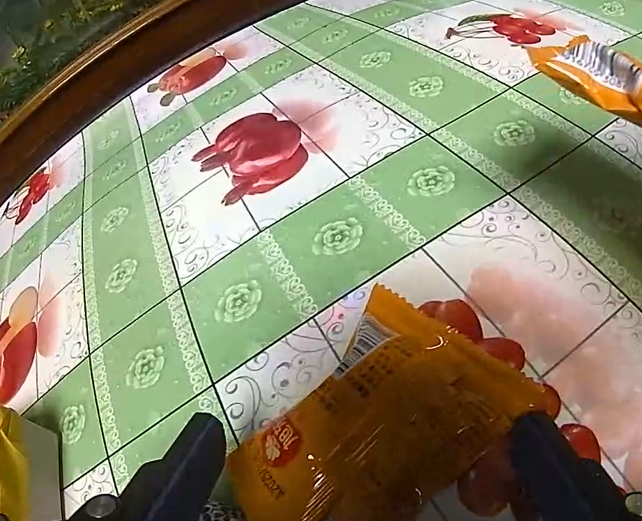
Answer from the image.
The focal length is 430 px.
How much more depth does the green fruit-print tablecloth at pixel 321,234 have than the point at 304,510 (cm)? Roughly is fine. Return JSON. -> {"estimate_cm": 8}
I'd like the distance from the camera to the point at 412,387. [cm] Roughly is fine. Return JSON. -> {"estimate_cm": 11}
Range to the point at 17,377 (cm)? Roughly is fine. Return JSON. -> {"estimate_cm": 21}
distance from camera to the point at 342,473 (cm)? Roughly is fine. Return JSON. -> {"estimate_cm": 10}
